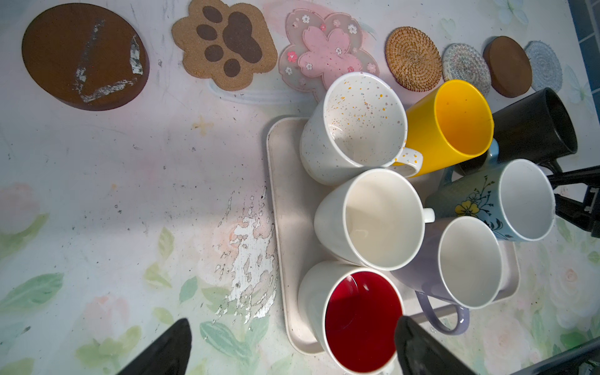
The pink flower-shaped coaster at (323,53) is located 325 mm from the end effector's fingertips.
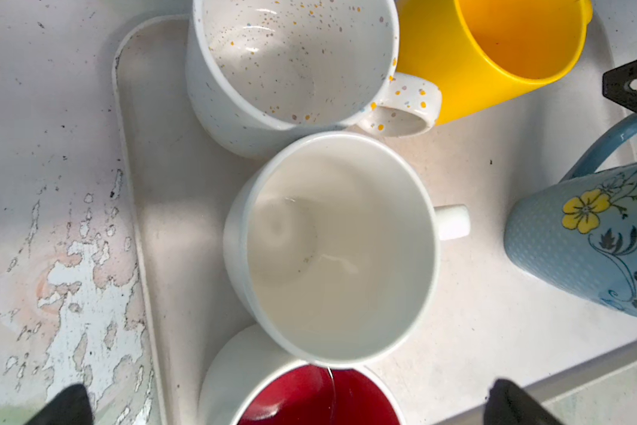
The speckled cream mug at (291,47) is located 194 mm from the end effector's fingertips.
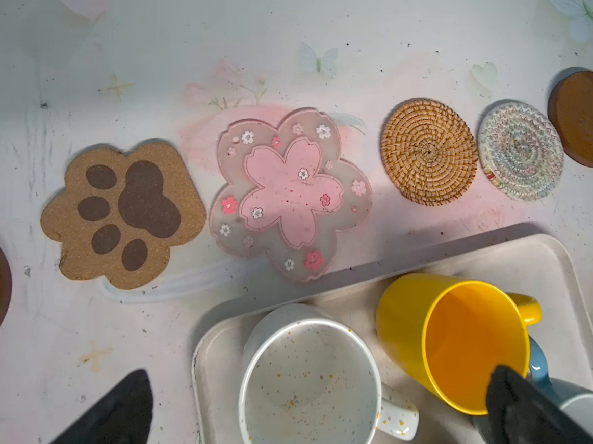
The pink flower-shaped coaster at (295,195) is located 235 mm from the end effector's fingertips.
